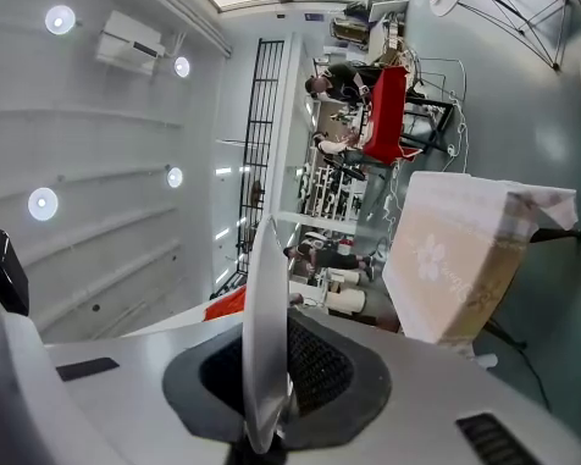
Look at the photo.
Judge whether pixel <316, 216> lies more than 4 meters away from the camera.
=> Yes
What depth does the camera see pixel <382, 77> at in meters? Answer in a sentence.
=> I'd say 1.19 meters.
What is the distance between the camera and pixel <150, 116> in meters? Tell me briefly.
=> About 3.72 meters from the camera.
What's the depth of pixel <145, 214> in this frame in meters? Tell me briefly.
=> 4.61 meters from the camera.
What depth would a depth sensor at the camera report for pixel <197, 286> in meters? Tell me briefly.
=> Looks like 6.72 meters.
